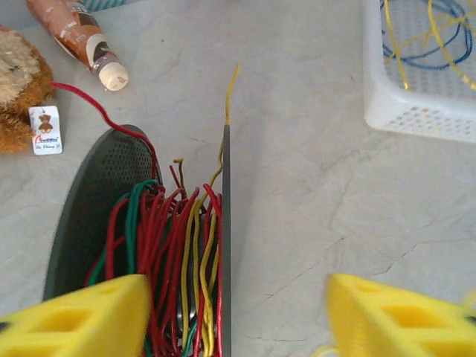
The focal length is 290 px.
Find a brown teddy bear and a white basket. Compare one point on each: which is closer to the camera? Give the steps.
Brown teddy bear: pixel (25, 72), depth: about 30.9 cm
White basket: pixel (436, 108), depth: about 24.9 cm
Compare the depths: 24.9 < 30.9
Answer: white basket
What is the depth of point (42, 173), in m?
0.329
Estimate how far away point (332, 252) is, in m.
0.304
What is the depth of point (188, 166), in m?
0.336
